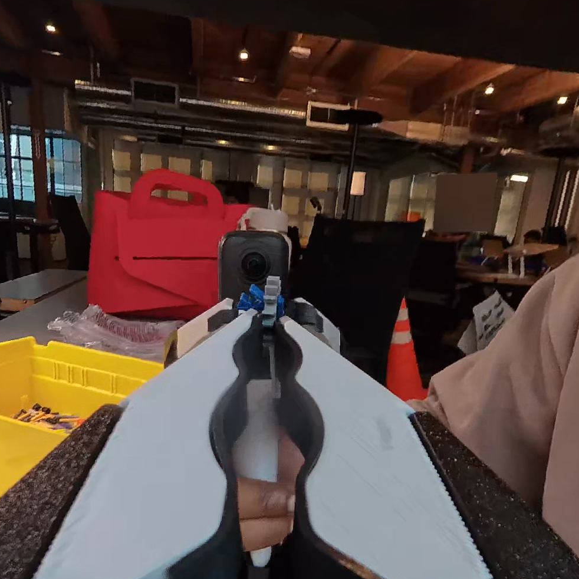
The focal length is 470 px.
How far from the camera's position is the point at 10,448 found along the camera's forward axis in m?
0.389

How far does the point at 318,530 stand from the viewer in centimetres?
6.7

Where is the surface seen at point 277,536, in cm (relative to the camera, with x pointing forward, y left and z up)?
(22.0, 0.6, -12.5)

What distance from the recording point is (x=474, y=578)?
6.0 centimetres

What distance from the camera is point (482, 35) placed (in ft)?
13.771

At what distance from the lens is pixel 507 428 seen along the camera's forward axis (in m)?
0.368

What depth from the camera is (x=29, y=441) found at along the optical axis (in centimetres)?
37.7

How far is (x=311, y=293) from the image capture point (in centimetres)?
156.8

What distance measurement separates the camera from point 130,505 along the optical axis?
0.070m

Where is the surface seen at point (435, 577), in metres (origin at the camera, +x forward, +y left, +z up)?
(0.060, -0.020, -0.040)

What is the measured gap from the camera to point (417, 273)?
12.021 ft
